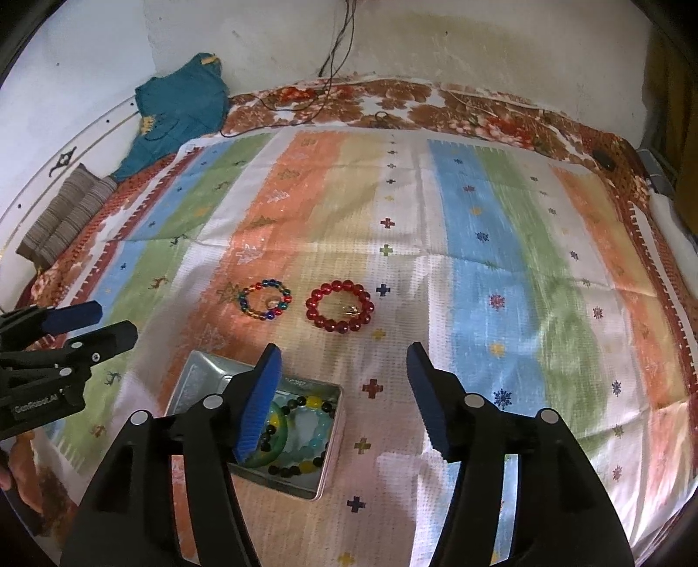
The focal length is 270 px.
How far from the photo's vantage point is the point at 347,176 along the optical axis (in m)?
0.452

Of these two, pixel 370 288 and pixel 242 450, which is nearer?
pixel 242 450

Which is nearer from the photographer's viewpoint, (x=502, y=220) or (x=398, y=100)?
(x=502, y=220)

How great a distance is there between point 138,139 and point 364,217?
890 mm

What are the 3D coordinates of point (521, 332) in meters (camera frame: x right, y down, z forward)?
(0.201, 0.055, 0.262)

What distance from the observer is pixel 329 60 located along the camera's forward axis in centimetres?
68.6

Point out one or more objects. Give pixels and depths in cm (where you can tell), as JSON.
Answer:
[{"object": "green bangle", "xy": [279, 441]}, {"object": "multicoloured bead bracelet", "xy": [266, 299]}, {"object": "floral bedspread", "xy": [392, 100], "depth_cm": 65.7}, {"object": "red bead bracelet", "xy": [339, 306]}, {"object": "open metal tin", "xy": [196, 379], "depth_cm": 20.7}, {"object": "striped cloth", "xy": [501, 244], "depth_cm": 34.3}]

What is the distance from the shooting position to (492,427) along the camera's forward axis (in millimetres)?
61

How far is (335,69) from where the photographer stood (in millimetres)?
712

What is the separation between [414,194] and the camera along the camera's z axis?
409 mm

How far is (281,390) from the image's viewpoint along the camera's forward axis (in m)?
0.233

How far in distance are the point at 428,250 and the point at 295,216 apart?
0.201 metres

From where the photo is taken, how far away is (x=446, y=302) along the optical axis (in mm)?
289

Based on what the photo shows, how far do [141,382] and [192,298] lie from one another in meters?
0.133

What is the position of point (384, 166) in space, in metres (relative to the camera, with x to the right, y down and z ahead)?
(0.069, -0.222, 0.467)

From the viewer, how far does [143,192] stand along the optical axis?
524mm

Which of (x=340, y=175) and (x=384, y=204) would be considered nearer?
(x=384, y=204)

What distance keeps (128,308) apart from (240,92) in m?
0.964
